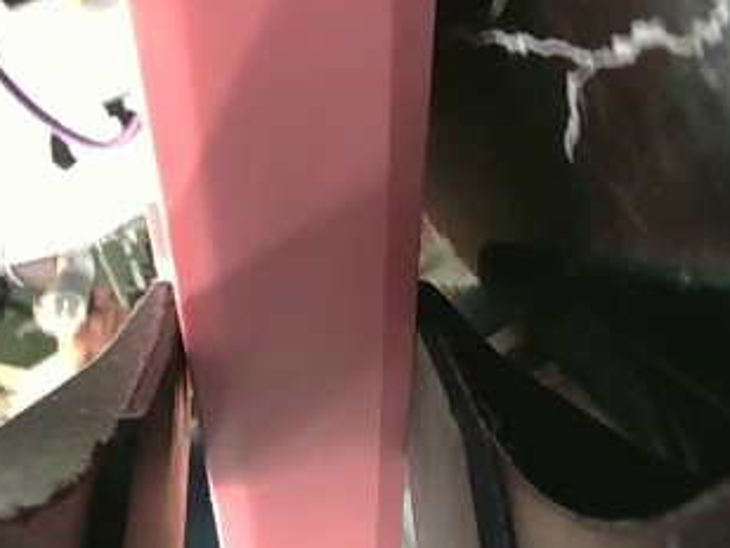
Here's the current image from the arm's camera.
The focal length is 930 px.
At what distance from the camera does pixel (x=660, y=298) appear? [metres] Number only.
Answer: 0.082
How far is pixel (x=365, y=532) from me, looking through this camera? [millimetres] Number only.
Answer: 152
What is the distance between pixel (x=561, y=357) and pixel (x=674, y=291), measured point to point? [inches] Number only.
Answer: 1.4
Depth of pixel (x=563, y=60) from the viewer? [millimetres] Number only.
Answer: 80
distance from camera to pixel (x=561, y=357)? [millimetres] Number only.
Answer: 115
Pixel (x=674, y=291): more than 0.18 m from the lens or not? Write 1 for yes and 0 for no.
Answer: 0
